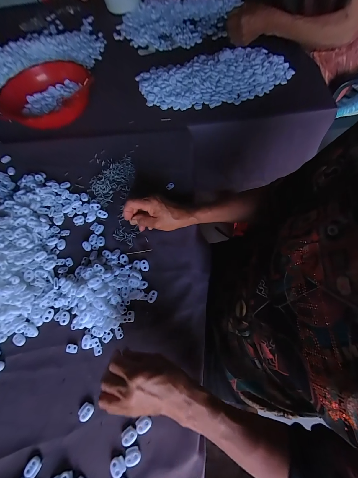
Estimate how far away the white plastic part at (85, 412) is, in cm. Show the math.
Opposite edges: (92, 403), (79, 421)
True span ≈ 3.3 cm
Span in the image = √((92 - 79)² + (421 - 403)²) = 22 px
Focal length ≈ 200 px
Depth = focal length · true span / span in the image = 200 · 3.3 / 22 = 30.0 cm
